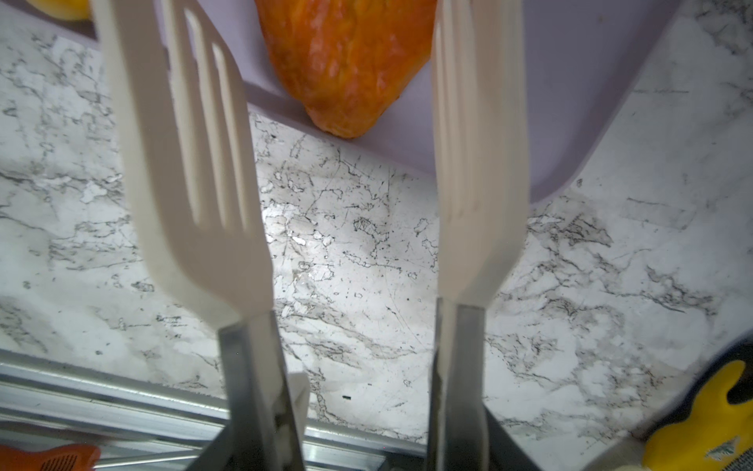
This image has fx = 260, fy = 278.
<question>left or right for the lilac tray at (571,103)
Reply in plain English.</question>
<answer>Right for the lilac tray at (571,103).</answer>
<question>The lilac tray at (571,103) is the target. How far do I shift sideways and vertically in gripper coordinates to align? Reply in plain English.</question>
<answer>You'd move 10.4 cm right and 8.1 cm up.</answer>
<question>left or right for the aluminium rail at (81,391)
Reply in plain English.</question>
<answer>Left for the aluminium rail at (81,391).</answer>
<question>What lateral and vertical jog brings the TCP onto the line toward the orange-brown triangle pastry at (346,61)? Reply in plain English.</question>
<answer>Translate 0.8 cm left and 9.5 cm up.</answer>
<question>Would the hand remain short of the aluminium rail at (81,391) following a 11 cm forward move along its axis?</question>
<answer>no</answer>
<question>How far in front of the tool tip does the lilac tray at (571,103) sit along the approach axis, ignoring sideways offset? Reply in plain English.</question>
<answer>About 8.6 cm along the axis.</answer>
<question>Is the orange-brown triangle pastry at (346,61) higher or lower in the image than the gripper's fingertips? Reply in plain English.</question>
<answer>In the image, the orange-brown triangle pastry at (346,61) appears higher than the gripper's fingertips.</answer>
